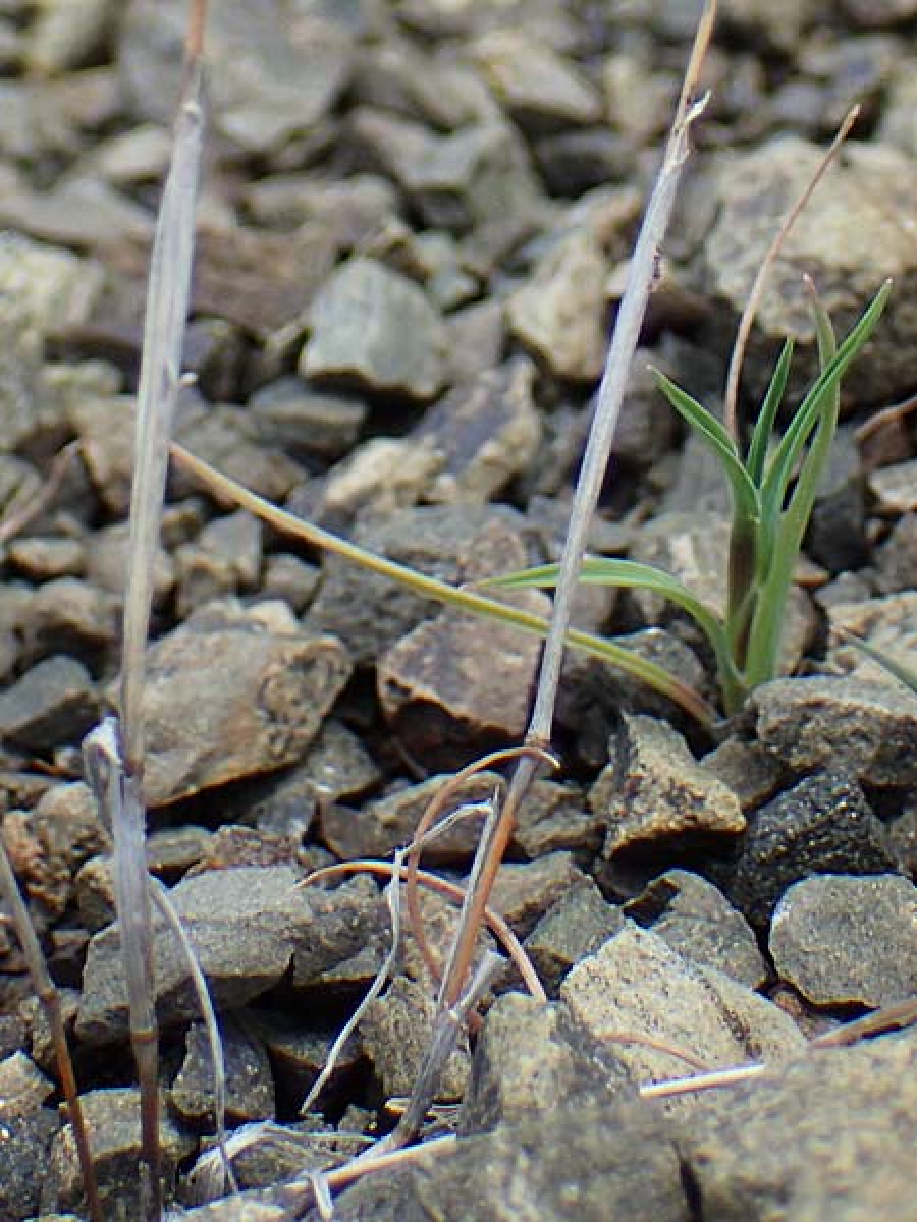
**How long is the flat stone seen at <229, 943> from one end to the other?**
about 1.0 in

**What's the real length of the green grass blade seen at <445, 589>, longest dimension?**
about 2.0 in

